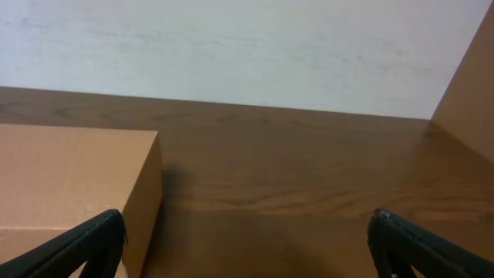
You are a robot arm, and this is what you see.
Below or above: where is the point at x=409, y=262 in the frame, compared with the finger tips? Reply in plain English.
The point at x=409, y=262 appears below the finger tips in the frame.
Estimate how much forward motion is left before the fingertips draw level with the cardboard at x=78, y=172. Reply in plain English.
Close to 10.4 cm.
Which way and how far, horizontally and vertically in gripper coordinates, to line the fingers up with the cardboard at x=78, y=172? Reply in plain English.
Shift 14.0 cm left and 4.2 cm down.
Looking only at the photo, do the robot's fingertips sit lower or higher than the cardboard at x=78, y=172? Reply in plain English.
In the photo, the robot's fingertips appear lower than the cardboard at x=78, y=172.
